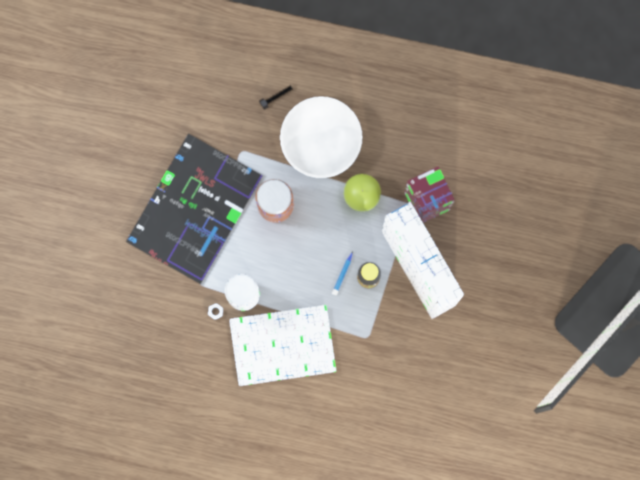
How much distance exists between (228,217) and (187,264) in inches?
4.69

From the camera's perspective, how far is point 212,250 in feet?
15.856

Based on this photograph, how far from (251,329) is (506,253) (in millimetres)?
509

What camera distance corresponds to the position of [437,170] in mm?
4668

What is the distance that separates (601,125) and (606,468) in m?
0.657

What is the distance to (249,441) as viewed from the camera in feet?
15.787

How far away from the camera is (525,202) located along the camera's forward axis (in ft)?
15.918

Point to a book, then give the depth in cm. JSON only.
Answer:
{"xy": [282, 345], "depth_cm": 481.4}

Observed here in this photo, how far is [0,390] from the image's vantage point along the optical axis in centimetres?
482.2

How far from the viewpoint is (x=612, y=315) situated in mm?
4822

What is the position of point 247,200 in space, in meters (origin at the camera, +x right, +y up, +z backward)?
(-0.139, 0.076, -4.842)

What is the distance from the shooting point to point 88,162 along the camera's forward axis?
4.861m

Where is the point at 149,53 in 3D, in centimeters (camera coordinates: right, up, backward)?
(-32.9, 36.0, -488.0)

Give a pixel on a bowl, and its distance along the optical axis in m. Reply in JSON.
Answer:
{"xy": [321, 137], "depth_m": 4.860}

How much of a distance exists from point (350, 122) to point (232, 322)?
44.4 cm

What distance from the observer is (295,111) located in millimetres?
4831
